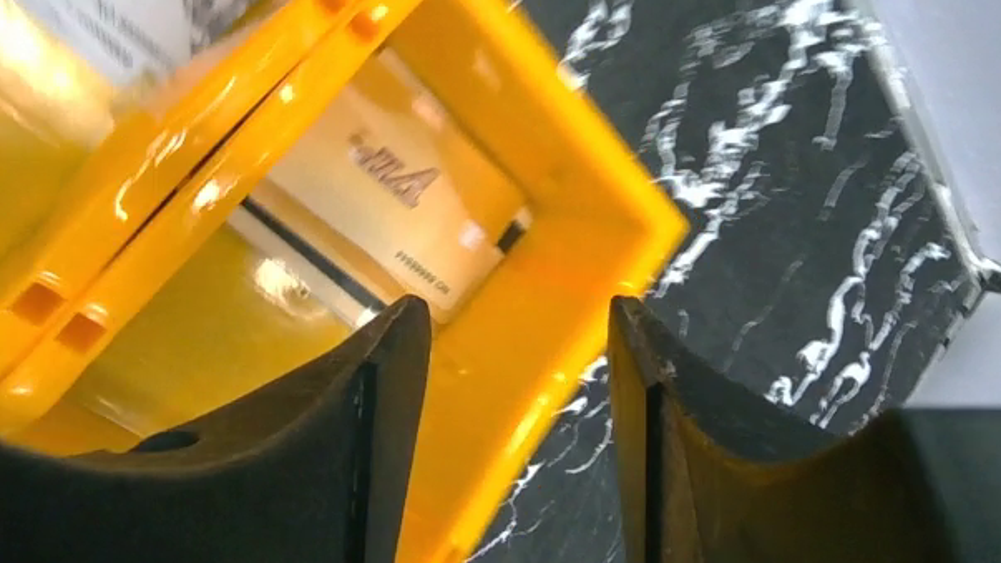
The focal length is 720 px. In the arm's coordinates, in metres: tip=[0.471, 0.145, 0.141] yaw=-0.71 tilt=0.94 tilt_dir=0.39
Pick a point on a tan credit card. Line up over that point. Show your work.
Tan credit card: pixel (387, 193)
Where the gripper would land: (348, 259)
Error right in the picture ≈ 0.014 m
Error up in the picture ≈ 0.022 m
Picture right, in the arm's axes = (cos(yaw), sin(yaw)) = (cos(-0.71), sin(-0.71)) = (0.758, -0.652)
Picture up, in the arm's axes = (-sin(yaw), cos(yaw)) = (0.652, 0.758)
Move = error right · picture right + error up · picture up = 0.014 · (0.758, -0.652) + 0.022 · (0.652, 0.758) = (0.025, 0.008) m
New position = tip + move = (0.471, 0.145) + (0.025, 0.008) = (0.496, 0.153) m
Distance to move = √(0.025² + 0.008²) = 0.026 m
Lined up before moving (within 0.02 m)? 0.026 ≥ 0.02, so no
